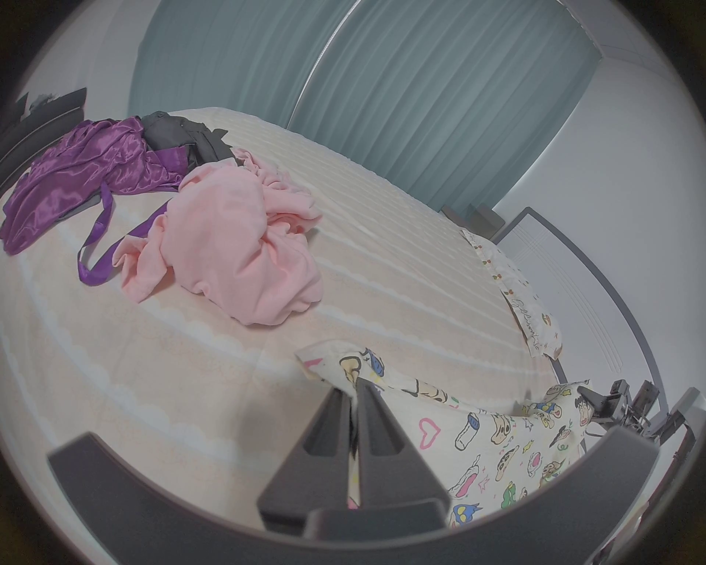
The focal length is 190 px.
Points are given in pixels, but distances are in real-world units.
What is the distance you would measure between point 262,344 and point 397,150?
1400 millimetres

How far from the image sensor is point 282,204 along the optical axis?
0.190 m

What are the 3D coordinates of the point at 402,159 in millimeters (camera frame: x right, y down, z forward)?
(348, -847, 1155)

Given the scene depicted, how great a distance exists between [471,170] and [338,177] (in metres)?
1.216

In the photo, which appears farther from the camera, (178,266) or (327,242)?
(327,242)

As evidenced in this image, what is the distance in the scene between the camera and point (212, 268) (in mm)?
138

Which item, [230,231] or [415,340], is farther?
[415,340]

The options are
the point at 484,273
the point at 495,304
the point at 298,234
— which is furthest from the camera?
the point at 484,273

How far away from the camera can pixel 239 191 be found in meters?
0.140

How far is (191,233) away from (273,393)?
5.73 inches

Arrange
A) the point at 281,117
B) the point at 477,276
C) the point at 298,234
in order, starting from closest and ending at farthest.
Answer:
the point at 298,234 → the point at 477,276 → the point at 281,117

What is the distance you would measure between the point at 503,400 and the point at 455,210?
153.3cm

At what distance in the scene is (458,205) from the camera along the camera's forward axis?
1379mm

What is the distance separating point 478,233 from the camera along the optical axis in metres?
1.319

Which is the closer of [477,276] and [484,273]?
[477,276]

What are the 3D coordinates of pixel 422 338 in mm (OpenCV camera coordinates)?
(102, 81, 260)

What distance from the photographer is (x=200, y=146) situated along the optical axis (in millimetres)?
212

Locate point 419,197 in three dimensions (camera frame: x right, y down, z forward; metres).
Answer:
(0.522, -0.654, 1.351)

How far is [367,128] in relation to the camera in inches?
40.09

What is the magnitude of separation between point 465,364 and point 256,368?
0.302m

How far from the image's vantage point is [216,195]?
12.9 centimetres

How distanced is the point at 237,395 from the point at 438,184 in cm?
159.4

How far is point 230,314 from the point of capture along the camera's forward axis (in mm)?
145
